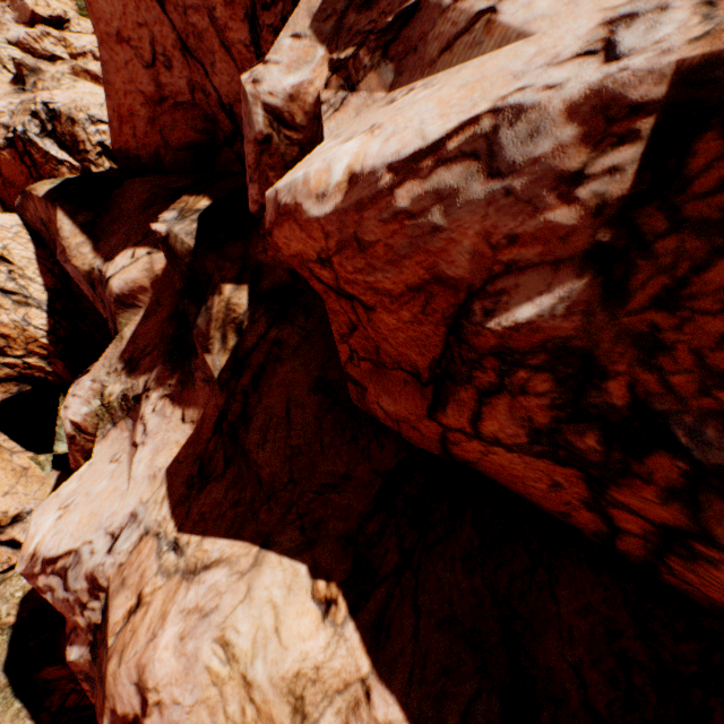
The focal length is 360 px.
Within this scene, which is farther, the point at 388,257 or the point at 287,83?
the point at 287,83

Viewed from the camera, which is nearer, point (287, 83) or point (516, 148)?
point (516, 148)

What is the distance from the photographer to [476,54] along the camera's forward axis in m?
6.92

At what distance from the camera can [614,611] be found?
23.7ft

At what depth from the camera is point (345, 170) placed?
6.19 meters

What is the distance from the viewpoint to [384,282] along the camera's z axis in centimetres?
663

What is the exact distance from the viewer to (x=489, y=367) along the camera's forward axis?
584 cm

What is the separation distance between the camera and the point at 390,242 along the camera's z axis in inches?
233

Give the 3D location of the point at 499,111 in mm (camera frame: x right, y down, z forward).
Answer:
(1953, -3561, 5145)

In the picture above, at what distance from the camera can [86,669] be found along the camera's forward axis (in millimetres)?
10812

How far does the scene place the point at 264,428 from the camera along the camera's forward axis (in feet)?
34.8

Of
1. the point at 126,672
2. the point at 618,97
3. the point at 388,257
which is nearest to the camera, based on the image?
the point at 618,97

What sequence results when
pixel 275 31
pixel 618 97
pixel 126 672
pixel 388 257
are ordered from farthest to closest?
pixel 275 31 → pixel 126 672 → pixel 388 257 → pixel 618 97

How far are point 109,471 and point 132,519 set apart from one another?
3.77 meters

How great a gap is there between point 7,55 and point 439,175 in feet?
140

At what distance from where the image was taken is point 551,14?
5.94 meters

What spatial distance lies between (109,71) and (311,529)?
2616cm

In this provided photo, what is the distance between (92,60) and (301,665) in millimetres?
45197

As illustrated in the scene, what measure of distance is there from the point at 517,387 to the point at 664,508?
91.6 inches

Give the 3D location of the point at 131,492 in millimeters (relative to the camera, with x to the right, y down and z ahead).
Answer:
(-7636, 4334, 12008)

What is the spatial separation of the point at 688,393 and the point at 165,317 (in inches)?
693

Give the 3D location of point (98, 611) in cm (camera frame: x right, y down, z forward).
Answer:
(-757, 718, 1041)

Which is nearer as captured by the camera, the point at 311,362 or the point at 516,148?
the point at 516,148
